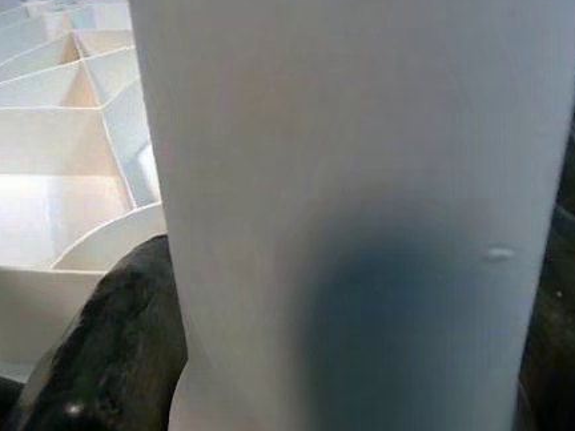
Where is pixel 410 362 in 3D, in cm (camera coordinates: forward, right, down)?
(6.0, 1.3, 1.6)

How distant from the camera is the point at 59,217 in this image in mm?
271

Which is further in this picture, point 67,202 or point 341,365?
point 67,202

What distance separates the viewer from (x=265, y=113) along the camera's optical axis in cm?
5.2

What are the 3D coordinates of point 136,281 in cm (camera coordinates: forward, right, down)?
(7.1, -2.0, 0.9)

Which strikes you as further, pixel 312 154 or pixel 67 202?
pixel 67 202

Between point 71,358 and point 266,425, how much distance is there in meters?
0.024

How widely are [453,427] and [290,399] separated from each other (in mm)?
18

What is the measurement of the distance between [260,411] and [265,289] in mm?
16

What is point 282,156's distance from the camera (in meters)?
0.054

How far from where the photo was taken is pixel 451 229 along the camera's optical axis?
0.056 meters

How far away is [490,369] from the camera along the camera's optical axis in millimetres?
63

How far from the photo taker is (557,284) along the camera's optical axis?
0.063 metres

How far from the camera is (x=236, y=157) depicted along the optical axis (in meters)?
0.054

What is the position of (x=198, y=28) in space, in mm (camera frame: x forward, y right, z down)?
(51, -9, -18)

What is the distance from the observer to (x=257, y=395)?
6.5 centimetres

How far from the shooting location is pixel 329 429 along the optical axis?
63 mm

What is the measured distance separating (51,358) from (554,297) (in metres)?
0.058
